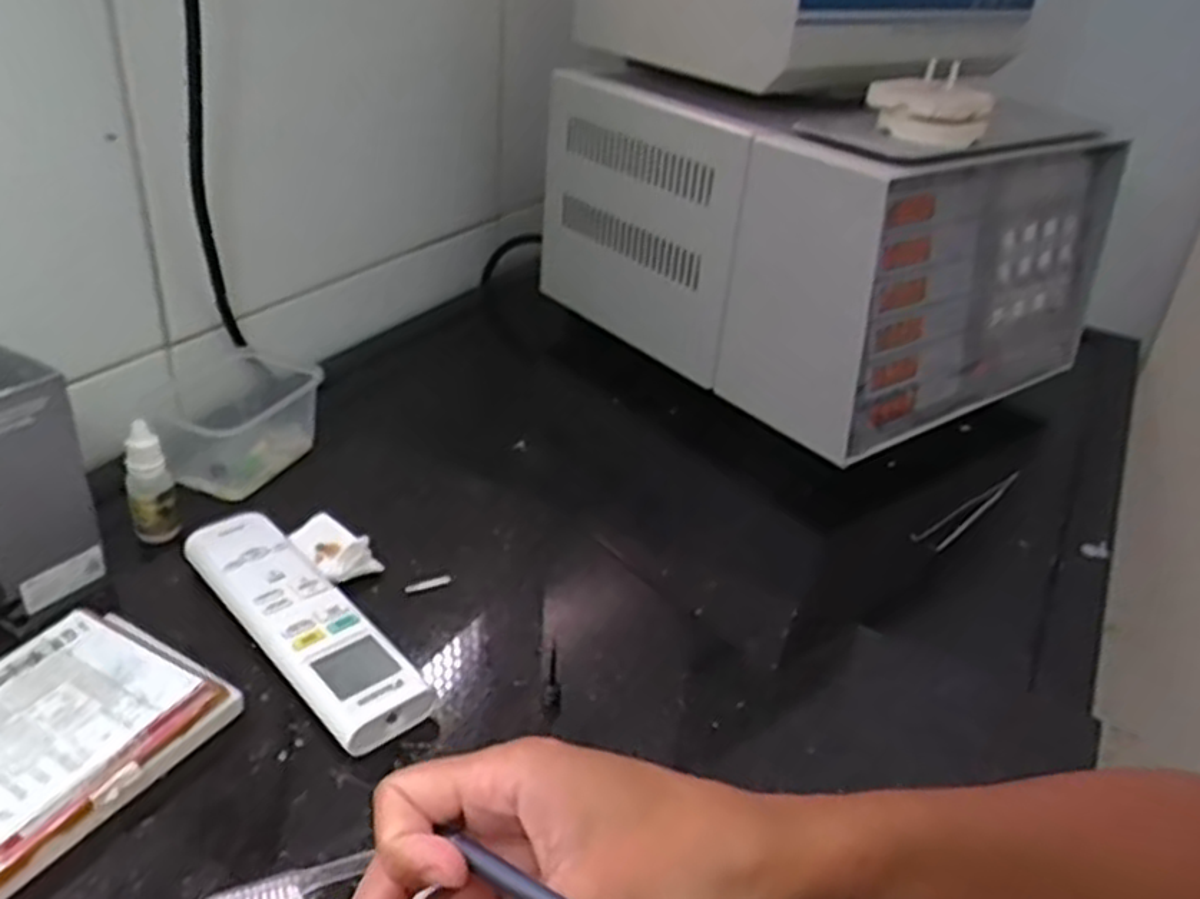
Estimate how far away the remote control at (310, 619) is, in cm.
46.4
